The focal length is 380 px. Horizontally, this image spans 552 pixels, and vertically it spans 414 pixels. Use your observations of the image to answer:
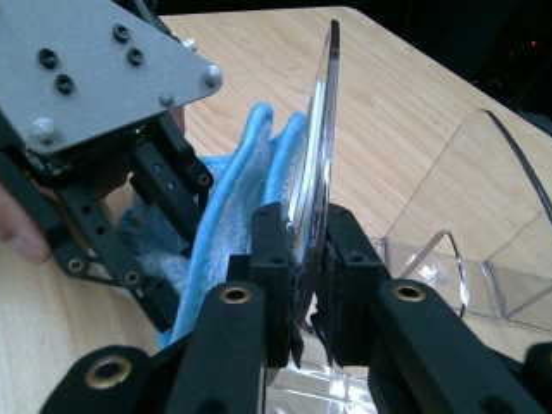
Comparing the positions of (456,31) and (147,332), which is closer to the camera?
(147,332)

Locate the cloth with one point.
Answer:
[233,197]

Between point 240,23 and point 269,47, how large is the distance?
69 mm

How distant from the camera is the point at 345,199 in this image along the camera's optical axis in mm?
303

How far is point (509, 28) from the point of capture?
1.46 meters

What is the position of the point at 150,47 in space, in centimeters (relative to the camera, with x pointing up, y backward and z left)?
(4.8, -11.2, 3.8)

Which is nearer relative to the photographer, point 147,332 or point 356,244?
point 356,244

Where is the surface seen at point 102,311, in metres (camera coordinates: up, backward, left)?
(-0.058, -0.203, 0.096)

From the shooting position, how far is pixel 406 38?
4.849 feet

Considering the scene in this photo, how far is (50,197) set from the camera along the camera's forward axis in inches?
5.81

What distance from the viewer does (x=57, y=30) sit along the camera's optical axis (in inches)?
3.88

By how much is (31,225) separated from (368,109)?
1.125ft

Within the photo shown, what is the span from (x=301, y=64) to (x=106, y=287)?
0.34 meters

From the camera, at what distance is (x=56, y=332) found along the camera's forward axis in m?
0.19

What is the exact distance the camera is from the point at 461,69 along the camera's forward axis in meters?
1.50

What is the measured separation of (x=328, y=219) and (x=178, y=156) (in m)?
0.10

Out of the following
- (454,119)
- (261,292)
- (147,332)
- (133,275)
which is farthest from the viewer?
(454,119)

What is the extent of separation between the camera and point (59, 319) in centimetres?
19.6
